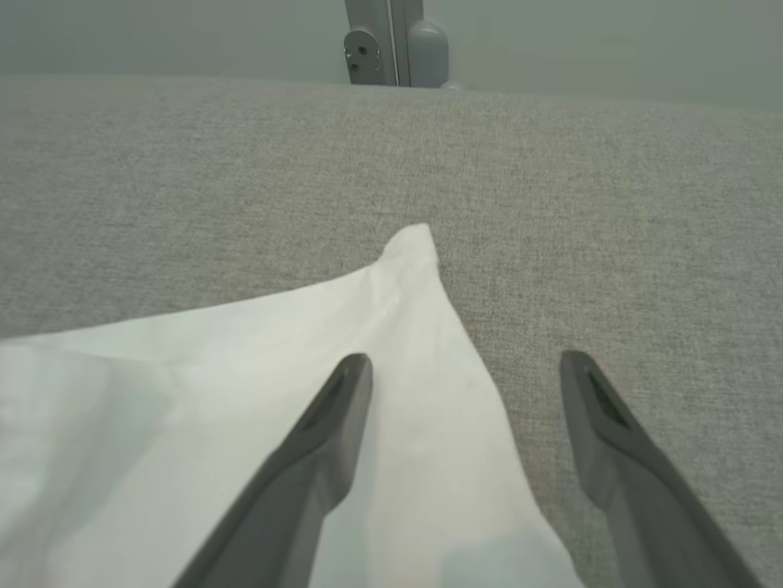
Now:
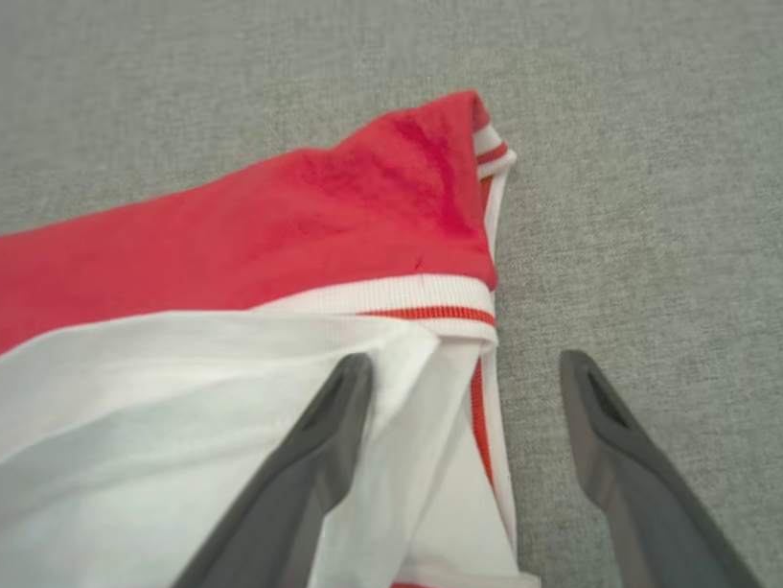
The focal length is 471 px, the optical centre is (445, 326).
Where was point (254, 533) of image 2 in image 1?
on the gripper
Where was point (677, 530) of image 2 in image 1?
on the gripper
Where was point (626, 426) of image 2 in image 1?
on the gripper
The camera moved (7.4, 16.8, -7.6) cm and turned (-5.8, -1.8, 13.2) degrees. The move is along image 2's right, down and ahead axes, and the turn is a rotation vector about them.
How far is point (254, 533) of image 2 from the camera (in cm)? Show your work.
Match in image 1: it moves with the camera, so can't triangulate
Depth by eye ≈ 6.5 cm
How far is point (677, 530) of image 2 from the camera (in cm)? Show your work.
Match in image 1: it moves with the camera, so can't triangulate
Depth by eye ≈ 6.6 cm
